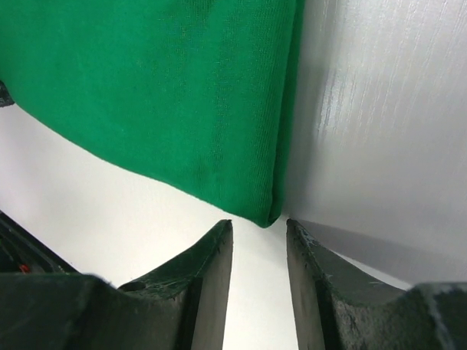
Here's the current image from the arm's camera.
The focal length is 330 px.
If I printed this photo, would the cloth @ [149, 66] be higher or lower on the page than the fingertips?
higher
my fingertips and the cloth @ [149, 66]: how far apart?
8.3 centimetres
